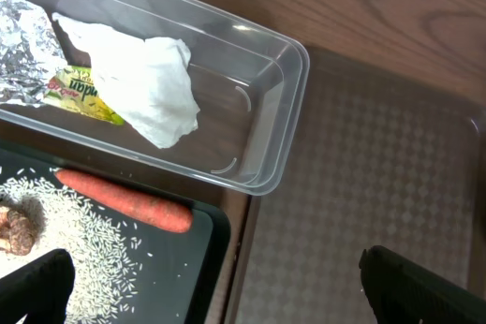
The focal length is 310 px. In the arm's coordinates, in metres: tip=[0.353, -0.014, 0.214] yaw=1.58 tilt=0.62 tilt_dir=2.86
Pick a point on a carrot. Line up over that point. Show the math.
Carrot: at (158, 212)
Spot straight below the gripper: (175, 218)
Error right in the image ≈ -0.016 m
Error up in the image ≈ 0.006 m
Image right, in the arm's axes = (cos(yaw), sin(yaw)) = (cos(1.58), sin(1.58)) = (-0.009, 1.000)
Image up, in the arm's axes = (-sin(yaw), cos(yaw)) = (-1.000, -0.009)
Move = error right · image right + error up · image up = -0.016 · (-0.009, 1.000) + 0.006 · (-1.000, -0.009) = (-0.006, -0.016) m
Goal = tip + move = (0.353, -0.014) + (-0.006, -0.016) = (0.347, -0.030) m
Length of the move = √((-0.006)² + (-0.016)²) = 0.017 m
Lined up before the move (within 0.02 m)? 0.017 < 0.02, so yes
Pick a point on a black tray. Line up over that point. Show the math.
Black tray: at (177, 278)
Spot straight below the gripper: (175, 218)
Error right in the image ≈ 0.005 m
Error up in the image ≈ -0.061 m
Image right, in the arm's axes = (cos(yaw), sin(yaw)) = (cos(1.58), sin(1.58)) = (-0.009, 1.000)
Image up, in the arm's axes = (-sin(yaw), cos(yaw)) = (-1.000, -0.009)
Move = error right · image right + error up · image up = 0.005 · (-0.009, 1.000) + (-0.061) · (-1.000, -0.009) = (0.061, 0.006) m
Goal = tip + move = (0.353, -0.014) + (0.061, 0.006) = (0.414, -0.008) m
Length of the move = √(0.061² + 0.006²) = 0.061 m
Lined up before the move (within 0.02 m)? 0.061 ≥ 0.02, so no
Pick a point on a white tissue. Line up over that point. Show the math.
White tissue: at (139, 77)
Spot straight below the gripper: (175, 218)
Error right in the image ≈ -0.038 m
Error up in the image ≈ 0.133 m
Image right, in the arm's axes = (cos(yaw), sin(yaw)) = (cos(1.58), sin(1.58)) = (-0.009, 1.000)
Image up, in the arm's axes = (-sin(yaw), cos(yaw)) = (-1.000, -0.009)
Move = error right · image right + error up · image up = -0.038 · (-0.009, 1.000) + 0.133 · (-1.000, -0.009) = (-0.133, -0.039) m
Goal = tip + move = (0.353, -0.014) + (-0.133, -0.039) = (0.220, -0.053) m
Length of the move = √((-0.133)² + (-0.039)²) = 0.139 m
Lined up before the move (within 0.02 m)? 0.139 ≥ 0.02, so no
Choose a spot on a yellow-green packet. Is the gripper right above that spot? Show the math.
Yellow-green packet: at (71, 94)
Spot straight below the gripper: (175, 218)
Error right in the image ≈ -0.102 m
Error up in the image ≈ 0.117 m
Image right, in the arm's axes = (cos(yaw), sin(yaw)) = (cos(1.58), sin(1.58)) = (-0.009, 1.000)
Image up, in the arm's axes = (-sin(yaw), cos(yaw)) = (-1.000, -0.009)
Move = error right · image right + error up · image up = -0.102 · (-0.009, 1.000) + 0.117 · (-1.000, -0.009) = (-0.116, -0.103) m
Goal = tip + move = (0.353, -0.014) + (-0.116, -0.103) = (0.237, -0.117) m
Length of the move = √((-0.116)² + (-0.103)²) = 0.155 m
Lined up (within 0.02 m)? 0.155 ≥ 0.02, so no
